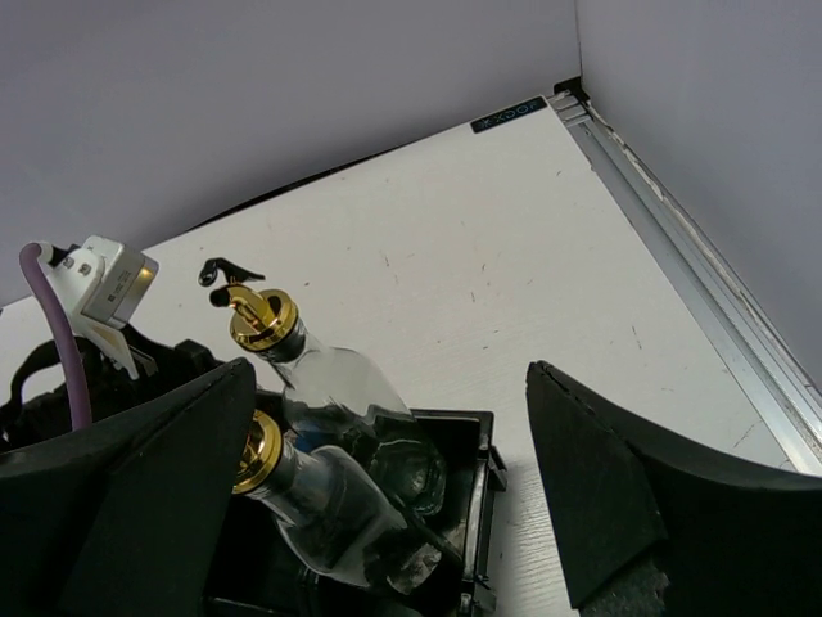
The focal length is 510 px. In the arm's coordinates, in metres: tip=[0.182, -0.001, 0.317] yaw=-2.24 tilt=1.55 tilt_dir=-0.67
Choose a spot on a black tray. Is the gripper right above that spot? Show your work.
Black tray: at (258, 579)
Going straight down, the gripper lands at: (537, 575)
Offset right in the picture ≈ -0.246 m
Offset up in the picture ≈ 0.011 m
Picture right, in the arm's axes = (cos(yaw), sin(yaw)) = (cos(-2.24), sin(-2.24)) = (-0.620, -0.784)
Picture up, in the arm's axes = (-sin(yaw), cos(yaw)) = (0.784, -0.620)
Move = offset right · picture right + offset up · picture up = -0.246 · (-0.620, -0.784) + 0.011 · (0.784, -0.620) = (0.161, 0.186) m
Goal = tip + move = (0.182, -0.001) + (0.161, 0.186) = (0.343, 0.185) m
Distance to move = √(0.161² + 0.186²) = 0.246 m
Lined up (within 0.02 m)? 0.246 ≥ 0.02, so no
